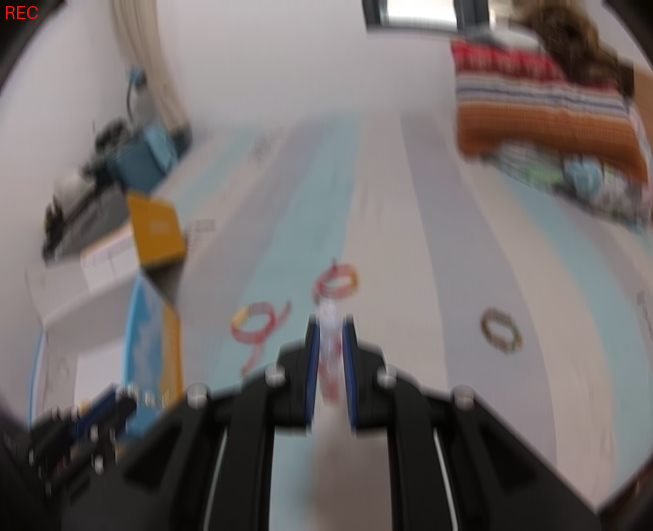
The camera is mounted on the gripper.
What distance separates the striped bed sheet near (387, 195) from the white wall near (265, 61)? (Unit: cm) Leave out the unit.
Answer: 89.2
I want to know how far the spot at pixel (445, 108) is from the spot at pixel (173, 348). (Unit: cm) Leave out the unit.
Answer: 123.9
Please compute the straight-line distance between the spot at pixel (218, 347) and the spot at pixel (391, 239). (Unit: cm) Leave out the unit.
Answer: 33.5
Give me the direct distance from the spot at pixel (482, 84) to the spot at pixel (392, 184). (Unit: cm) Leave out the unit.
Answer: 47.3
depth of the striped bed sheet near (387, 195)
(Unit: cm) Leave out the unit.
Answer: 55.1
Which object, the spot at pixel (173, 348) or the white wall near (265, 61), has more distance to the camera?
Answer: white wall near (265, 61)
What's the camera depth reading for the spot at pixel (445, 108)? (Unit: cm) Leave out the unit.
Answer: 87.3
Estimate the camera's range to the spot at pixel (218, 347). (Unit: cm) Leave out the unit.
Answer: 32.1
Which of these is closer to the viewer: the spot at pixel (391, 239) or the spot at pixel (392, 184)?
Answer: spot at pixel (391, 239)
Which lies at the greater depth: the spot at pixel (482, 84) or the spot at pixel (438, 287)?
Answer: spot at pixel (482, 84)
